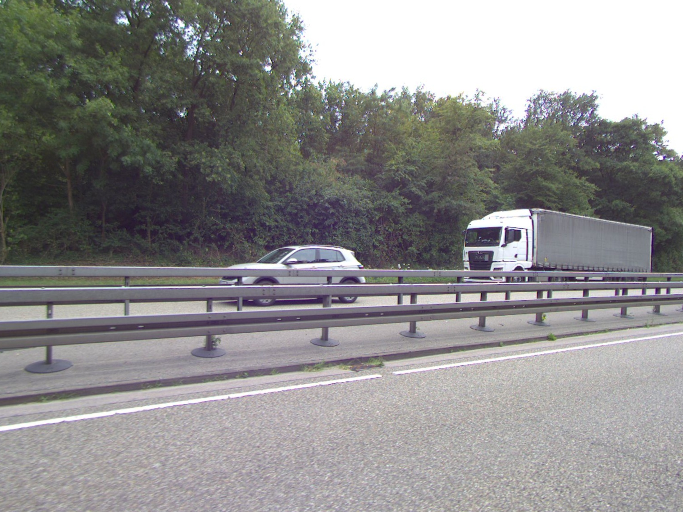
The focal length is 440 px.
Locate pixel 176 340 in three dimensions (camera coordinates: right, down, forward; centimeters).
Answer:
(-257, 126, 678)

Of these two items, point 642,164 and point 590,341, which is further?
point 642,164

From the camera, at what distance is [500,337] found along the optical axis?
873cm

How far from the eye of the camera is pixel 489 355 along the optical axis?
284 inches

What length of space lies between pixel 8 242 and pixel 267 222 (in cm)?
1298

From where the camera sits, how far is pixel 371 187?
3379 cm

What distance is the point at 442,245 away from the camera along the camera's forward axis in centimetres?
3482

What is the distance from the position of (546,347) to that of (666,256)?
59.2 meters

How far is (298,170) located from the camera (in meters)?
29.6

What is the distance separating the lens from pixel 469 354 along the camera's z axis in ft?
23.7

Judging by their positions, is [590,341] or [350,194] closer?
[590,341]

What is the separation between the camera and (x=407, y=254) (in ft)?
104

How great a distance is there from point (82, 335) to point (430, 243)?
29.2 metres

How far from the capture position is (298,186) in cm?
2817

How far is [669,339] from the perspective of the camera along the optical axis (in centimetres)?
940

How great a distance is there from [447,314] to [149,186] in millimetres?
20310

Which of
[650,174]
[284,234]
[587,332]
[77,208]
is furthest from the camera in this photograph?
[650,174]

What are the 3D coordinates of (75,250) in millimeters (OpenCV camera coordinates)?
(-12643, -252, 20388)

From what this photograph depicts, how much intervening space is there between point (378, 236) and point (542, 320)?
19.9 m

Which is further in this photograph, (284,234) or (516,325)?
(284,234)

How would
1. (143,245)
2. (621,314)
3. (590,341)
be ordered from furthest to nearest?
(143,245)
(621,314)
(590,341)

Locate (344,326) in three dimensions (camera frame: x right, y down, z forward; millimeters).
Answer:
(43, 1301, 8547)

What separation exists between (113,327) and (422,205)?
28102 millimetres
